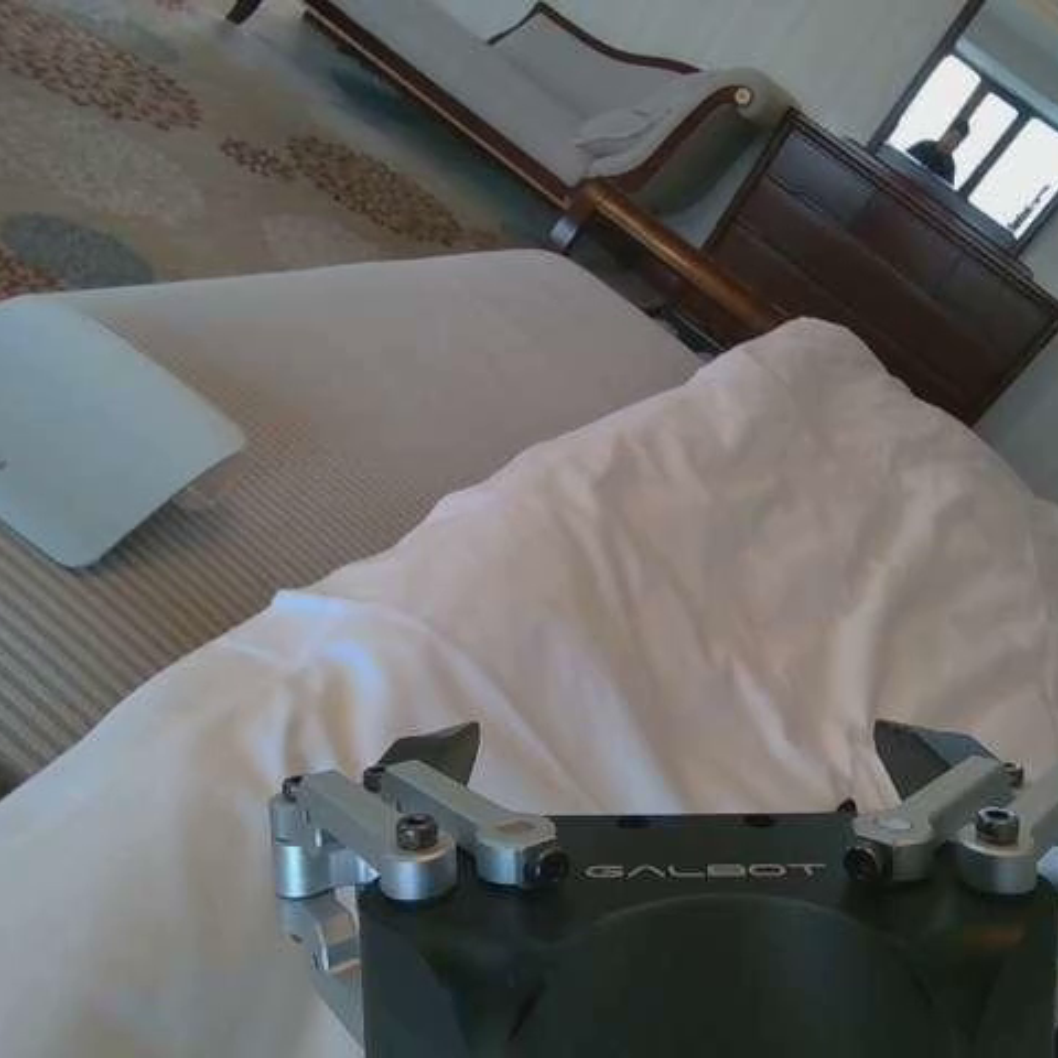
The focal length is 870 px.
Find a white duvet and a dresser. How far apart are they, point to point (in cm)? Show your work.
White duvet: at (675, 611), depth ≈ 54.2 cm
Dresser: at (840, 236), depth ≈ 284.5 cm
Gap in the image plane ≈ 123.2 cm
Depth gap = 284.5 - 54.2 = 230.3 cm
Distance = √(gap in the image plane² + depth gap²) = √(123.2² + 230.3²) = 261.2 cm
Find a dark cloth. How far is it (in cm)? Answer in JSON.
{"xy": [929, 155], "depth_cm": 304.7}
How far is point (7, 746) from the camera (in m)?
0.443
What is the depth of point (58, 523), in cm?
54.2
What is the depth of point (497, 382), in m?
1.077
